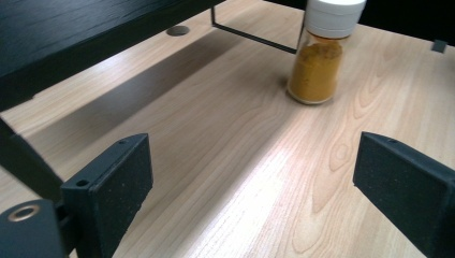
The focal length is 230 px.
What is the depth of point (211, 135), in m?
0.41
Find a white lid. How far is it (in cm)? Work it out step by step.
Position in the image: (332, 15)
Edge pixels: (305, 19), (357, 19)
Size in the image = 357 - 305 = 52 px
True size: about 7.8 cm
Depth = focal length * true size / size in the image = 230 * 7.8 / 52 = 34.5 cm
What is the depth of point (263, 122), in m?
0.43
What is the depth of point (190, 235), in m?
0.29
